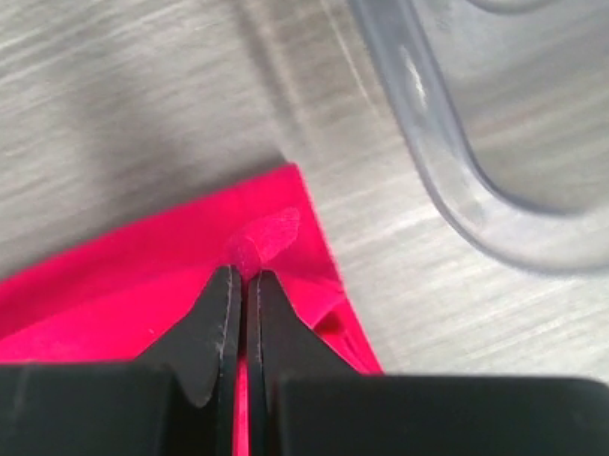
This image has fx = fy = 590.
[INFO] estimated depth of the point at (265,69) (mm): 217
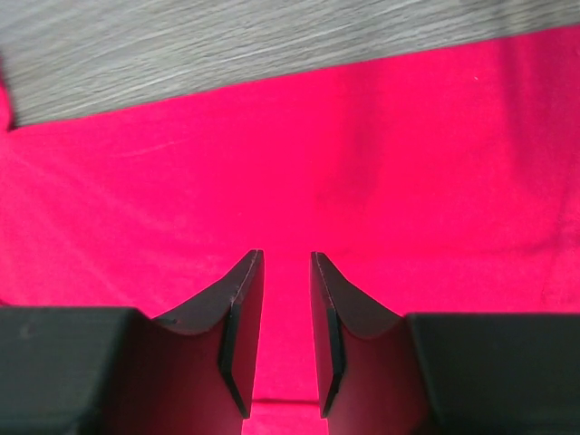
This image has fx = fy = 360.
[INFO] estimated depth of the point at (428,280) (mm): 196
